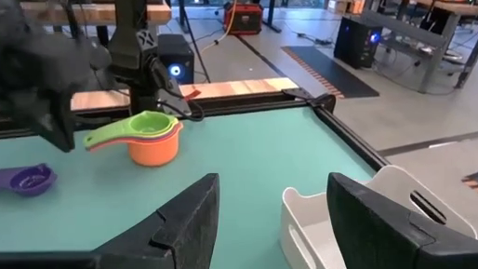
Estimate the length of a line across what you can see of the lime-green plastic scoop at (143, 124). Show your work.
True size ≈ 13.4 cm
Edge pixels: (89, 133), (178, 120)
Size in pixels = √((178 - 89)² + (133 - 120)²) = 90 px
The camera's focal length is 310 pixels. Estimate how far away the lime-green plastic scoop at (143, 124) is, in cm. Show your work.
Depth = focal length · true size / size in pixels = 310 · 13.4 / 90 = 46.2 cm
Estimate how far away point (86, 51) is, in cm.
30.4
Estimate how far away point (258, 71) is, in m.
3.02
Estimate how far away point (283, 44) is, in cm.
381.5
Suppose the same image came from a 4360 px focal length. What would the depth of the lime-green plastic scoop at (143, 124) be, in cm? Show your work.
Depth = focal length · true size / size in pixels = 4360 · 13.4 / 90 = 649.2 cm
